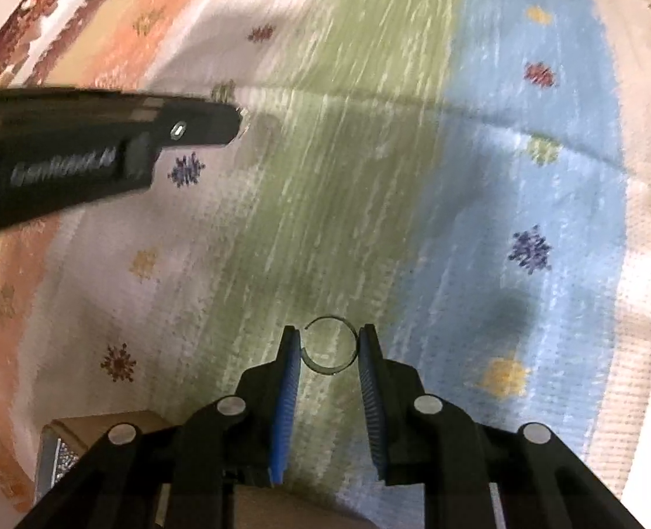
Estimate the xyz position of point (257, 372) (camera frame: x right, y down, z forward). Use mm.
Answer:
(-19, 30, 97)

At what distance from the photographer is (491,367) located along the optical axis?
143 millimetres

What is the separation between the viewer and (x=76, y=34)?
0.279m

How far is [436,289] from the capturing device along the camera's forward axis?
15.6 cm

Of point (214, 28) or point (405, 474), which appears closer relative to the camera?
point (405, 474)

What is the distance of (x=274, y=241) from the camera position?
0.176m

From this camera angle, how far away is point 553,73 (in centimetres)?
16.6

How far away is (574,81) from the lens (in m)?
0.163

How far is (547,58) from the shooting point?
0.556 feet

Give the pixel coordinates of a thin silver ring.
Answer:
[329,370]

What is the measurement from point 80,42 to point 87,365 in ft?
1.119

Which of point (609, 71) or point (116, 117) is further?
point (609, 71)

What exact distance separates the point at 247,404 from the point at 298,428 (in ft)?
0.275

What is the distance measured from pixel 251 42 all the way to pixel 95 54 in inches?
7.34

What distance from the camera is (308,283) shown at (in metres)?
0.168

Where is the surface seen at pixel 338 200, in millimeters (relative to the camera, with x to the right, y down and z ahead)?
(6, -32, 174)

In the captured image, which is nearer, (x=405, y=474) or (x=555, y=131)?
(x=405, y=474)

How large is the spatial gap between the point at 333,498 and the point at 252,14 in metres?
0.311
